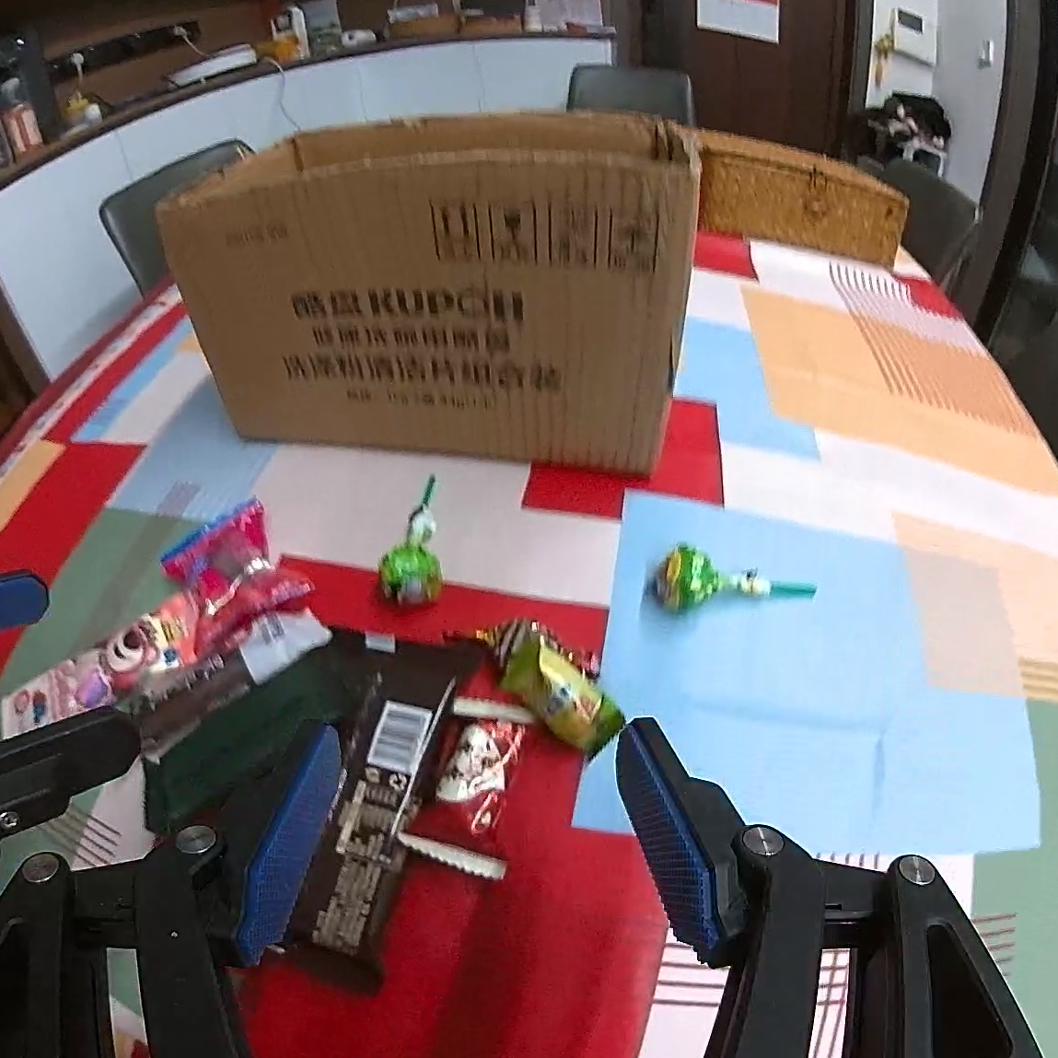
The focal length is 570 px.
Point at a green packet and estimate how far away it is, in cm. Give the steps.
Location: (543, 679)
Edge pixels: (540, 718), (582, 673)
Size in the image = sqrt((582 - 540)^2 + (718 - 673)^2) = 62 px
True size: about 2.1 cm
Distance from the camera = focal length * true size / size in the image = 570 * 2.1 / 62 = 19.3 cm
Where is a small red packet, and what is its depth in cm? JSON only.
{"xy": [451, 828], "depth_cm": 16.3}
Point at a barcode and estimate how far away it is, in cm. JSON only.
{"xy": [401, 737], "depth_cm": 18.4}
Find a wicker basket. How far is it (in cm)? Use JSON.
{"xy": [758, 188], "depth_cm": 41.3}
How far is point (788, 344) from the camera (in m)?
0.335
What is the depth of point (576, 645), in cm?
21.6
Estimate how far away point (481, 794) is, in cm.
16.7
